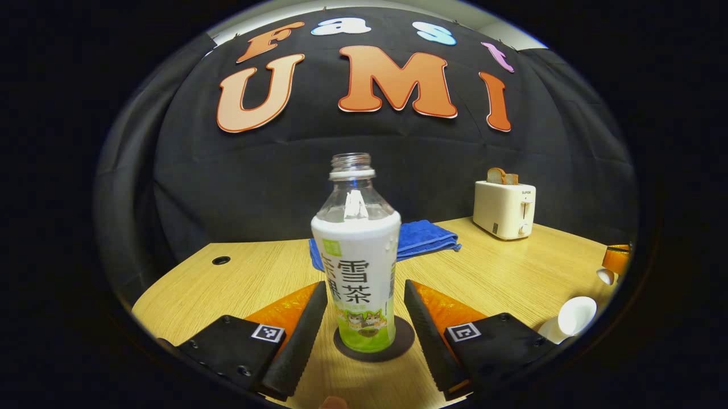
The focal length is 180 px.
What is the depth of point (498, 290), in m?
0.205
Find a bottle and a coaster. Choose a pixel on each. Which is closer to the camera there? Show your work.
Bottle: at (355, 223), depth ≈ 9.8 cm
Coaster: at (402, 342), depth ≈ 14.1 cm
Compare the depths: 9.8 < 14.1
Closer to the camera: bottle
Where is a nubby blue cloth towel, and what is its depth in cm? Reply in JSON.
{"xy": [425, 237], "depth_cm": 41.7}
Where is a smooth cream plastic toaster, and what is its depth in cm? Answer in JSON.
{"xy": [504, 208], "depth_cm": 39.4}
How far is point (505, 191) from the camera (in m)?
0.386
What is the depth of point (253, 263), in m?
0.359
